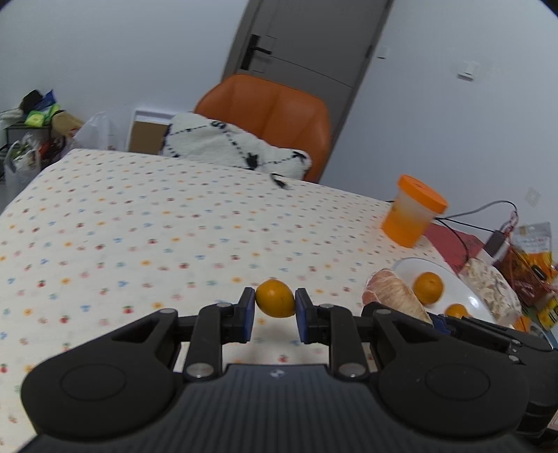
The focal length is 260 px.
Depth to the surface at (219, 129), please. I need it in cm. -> around 72.7 centimeters
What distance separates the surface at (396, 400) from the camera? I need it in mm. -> around 46 millimeters
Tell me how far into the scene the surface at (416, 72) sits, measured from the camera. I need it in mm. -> around 1035 millimeters
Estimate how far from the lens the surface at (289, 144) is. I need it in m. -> around 0.847 meters
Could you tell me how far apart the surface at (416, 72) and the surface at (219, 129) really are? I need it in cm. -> around 110.1 centimeters
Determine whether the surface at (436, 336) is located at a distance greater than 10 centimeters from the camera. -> no
